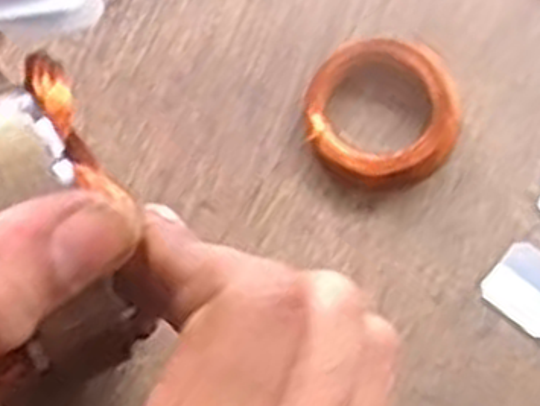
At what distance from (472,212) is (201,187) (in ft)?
0.259

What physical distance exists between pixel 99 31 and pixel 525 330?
0.157m

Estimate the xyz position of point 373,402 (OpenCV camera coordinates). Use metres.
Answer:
(0.023, 0.044, 0.247)

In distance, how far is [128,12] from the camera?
0.349 m

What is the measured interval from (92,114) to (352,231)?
86mm

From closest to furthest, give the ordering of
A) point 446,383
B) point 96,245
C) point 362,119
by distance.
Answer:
point 96,245, point 446,383, point 362,119

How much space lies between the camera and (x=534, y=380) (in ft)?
0.976

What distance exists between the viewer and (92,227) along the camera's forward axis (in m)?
0.225

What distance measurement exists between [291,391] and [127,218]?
0.049 metres

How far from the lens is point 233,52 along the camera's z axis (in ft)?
1.123

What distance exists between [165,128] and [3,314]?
12.6 cm

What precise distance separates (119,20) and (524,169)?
133 mm

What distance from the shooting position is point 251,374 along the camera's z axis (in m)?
0.221

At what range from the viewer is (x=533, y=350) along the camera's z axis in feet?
0.986

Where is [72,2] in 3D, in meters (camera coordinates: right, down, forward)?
(-0.045, -0.046, 0.255)

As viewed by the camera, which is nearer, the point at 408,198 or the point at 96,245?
the point at 96,245

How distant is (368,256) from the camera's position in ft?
1.028

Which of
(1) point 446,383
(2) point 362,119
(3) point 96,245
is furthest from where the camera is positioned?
(2) point 362,119

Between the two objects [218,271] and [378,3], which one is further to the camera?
[378,3]

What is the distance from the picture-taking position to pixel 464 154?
12.78 inches

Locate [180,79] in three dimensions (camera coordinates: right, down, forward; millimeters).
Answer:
(-27, -37, 340)

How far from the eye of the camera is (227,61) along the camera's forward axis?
1.119 ft
